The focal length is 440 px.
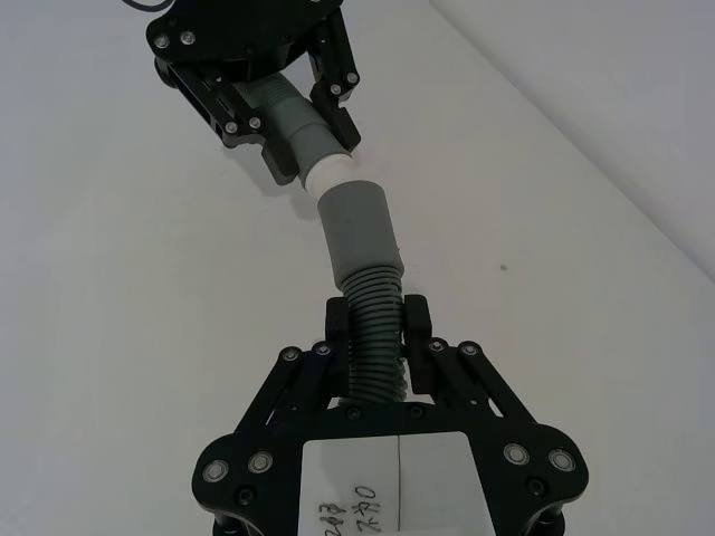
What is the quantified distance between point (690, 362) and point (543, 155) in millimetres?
176

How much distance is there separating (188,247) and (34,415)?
0.11 meters

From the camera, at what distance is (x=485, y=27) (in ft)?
1.44

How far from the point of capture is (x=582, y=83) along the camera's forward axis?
0.38 metres

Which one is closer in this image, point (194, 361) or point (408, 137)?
point (194, 361)

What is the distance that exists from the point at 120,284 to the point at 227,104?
0.423ft

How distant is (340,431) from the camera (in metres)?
0.11

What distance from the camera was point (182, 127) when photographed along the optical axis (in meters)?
0.31

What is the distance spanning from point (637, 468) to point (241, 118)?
25.0 centimetres

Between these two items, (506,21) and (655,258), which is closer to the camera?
(655,258)

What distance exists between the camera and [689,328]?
26.9 centimetres

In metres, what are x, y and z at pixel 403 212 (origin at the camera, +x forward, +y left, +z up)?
(0.292, -0.029, 0.037)

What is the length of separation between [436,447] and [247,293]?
166mm

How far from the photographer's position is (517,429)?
0.374ft

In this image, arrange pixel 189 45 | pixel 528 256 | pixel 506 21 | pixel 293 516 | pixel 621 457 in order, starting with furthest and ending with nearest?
pixel 506 21
pixel 528 256
pixel 621 457
pixel 189 45
pixel 293 516

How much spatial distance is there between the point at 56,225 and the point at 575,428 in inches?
12.34

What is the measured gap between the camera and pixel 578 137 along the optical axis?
1.184 ft

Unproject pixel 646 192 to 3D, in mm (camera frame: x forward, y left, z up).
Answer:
(333, -219, 58)

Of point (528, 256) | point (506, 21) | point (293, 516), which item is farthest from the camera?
point (506, 21)

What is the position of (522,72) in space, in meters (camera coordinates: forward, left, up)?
(0.407, -0.152, 0.183)

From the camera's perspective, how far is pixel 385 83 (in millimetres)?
369

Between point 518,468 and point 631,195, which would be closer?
point 518,468

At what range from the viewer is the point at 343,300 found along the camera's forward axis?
0.17 metres
